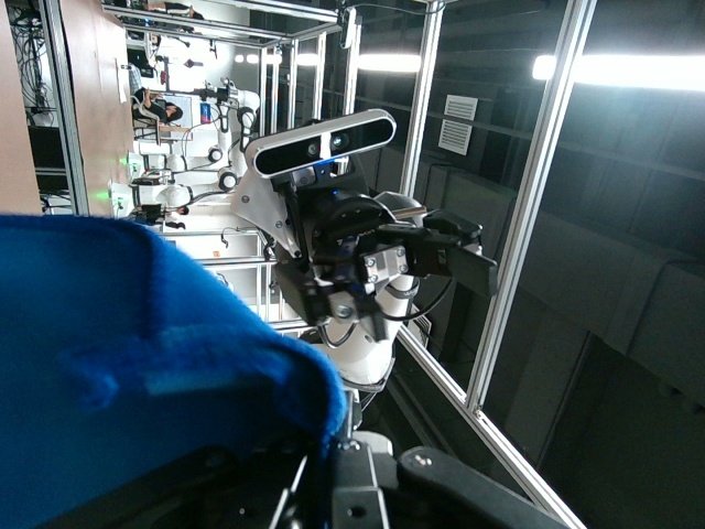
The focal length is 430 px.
what depth is the surface at (94,407) at ~4.4 inches
How far is the surface at (299,173) from where the picture was taken? ~12.6 inches
quick q: the surface at (290,485) under 6 inches from the cam? Yes
